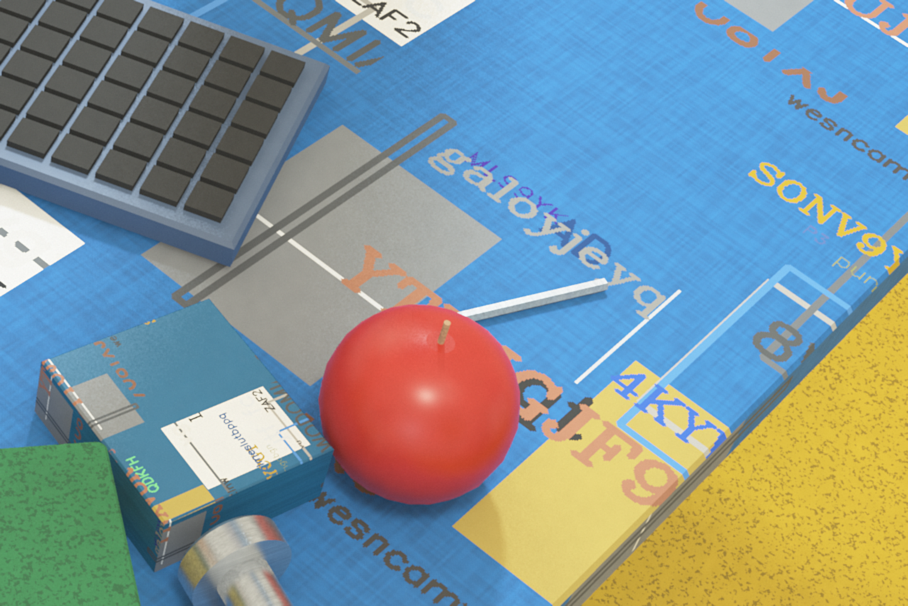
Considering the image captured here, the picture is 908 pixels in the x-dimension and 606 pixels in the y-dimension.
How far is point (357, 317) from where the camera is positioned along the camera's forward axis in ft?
2.651

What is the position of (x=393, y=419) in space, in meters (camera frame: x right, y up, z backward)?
(-0.021, -0.041, -0.702)

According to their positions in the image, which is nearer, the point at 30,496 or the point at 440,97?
the point at 30,496

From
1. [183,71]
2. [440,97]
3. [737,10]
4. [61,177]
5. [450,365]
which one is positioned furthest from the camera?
[737,10]

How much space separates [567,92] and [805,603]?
40.87 inches

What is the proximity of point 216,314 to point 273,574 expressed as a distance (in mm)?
116

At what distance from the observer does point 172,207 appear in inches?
31.75

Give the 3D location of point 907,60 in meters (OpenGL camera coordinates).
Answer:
(0.232, 0.124, -1.025)

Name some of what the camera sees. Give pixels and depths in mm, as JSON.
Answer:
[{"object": "box", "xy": [184, 428], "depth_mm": 710}]

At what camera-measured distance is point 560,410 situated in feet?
2.622

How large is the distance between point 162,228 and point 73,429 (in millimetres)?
118

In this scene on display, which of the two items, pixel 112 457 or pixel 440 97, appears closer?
pixel 112 457

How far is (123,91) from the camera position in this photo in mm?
843

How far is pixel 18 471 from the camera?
668mm

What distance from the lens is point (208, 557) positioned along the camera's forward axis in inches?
26.37

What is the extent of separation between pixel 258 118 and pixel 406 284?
0.098 metres

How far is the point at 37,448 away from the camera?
676mm

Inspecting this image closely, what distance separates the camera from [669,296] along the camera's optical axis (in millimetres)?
860
